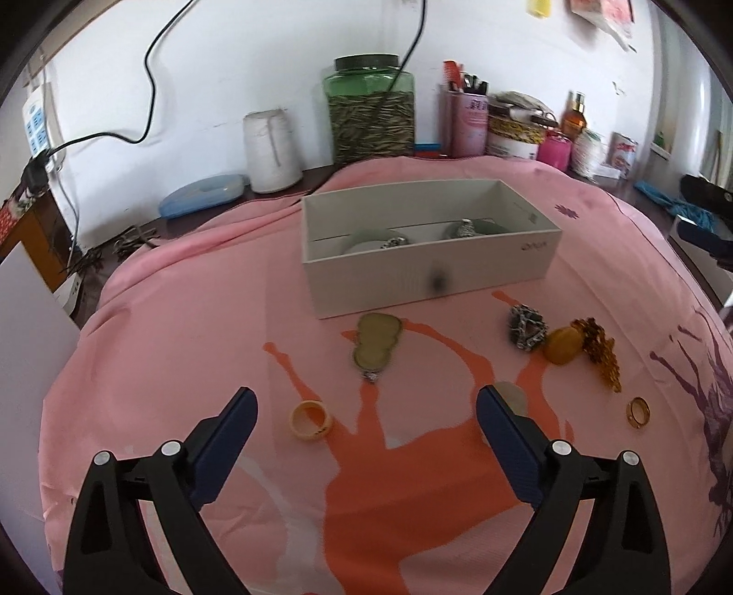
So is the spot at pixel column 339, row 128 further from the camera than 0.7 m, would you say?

No.

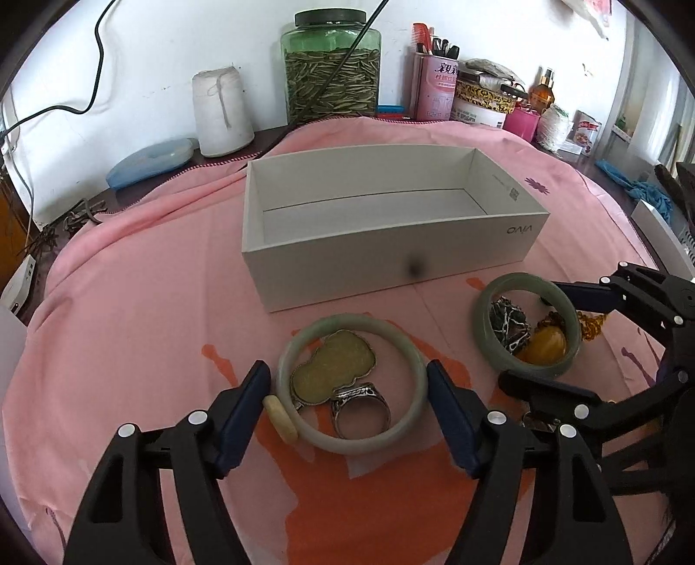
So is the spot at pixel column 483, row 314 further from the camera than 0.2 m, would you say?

No.

